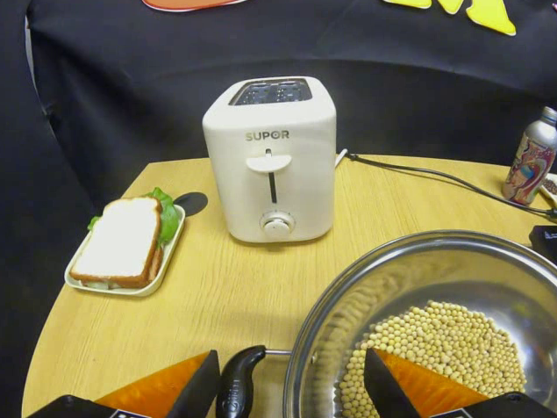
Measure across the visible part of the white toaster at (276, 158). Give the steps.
Real span ≈ 11.0 cm
Opposite edges: (211, 162), (334, 156)
Span in pixels = √((334 - 211)² + (162 - 156)²) = 123 px
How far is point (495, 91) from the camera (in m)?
0.433
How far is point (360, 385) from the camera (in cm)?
19.1
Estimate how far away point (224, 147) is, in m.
0.219
